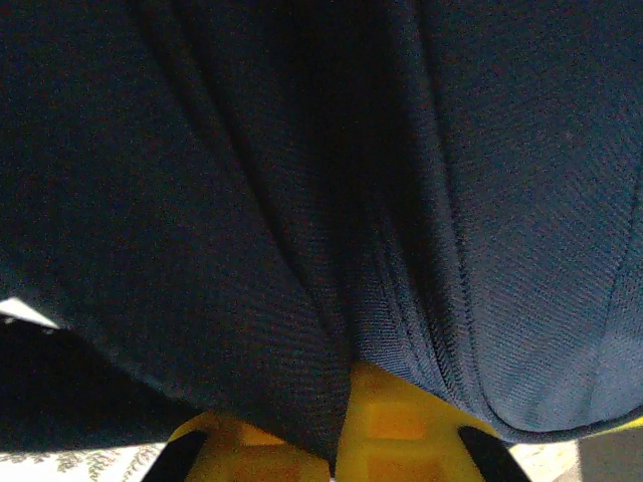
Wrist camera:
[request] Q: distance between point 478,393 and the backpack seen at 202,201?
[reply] 9.5 cm
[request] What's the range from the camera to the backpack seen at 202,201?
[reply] 6.3 cm
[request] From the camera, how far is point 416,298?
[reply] 9.7 cm
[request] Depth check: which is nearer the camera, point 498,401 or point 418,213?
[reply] Point 418,213
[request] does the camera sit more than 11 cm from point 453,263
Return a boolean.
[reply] False
